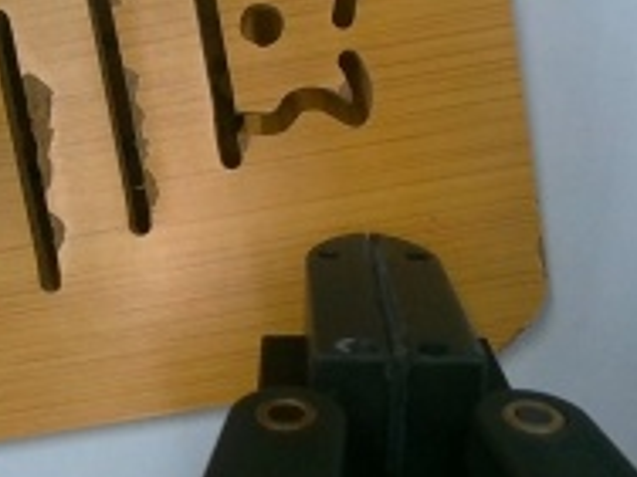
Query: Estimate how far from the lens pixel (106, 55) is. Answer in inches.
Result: 4.1
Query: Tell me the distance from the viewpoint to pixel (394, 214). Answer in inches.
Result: 4.3
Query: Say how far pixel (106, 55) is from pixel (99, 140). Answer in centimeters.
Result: 1.2
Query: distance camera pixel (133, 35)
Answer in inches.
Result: 4.1
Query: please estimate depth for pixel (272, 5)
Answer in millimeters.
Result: 104
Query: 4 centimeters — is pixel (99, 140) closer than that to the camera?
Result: no
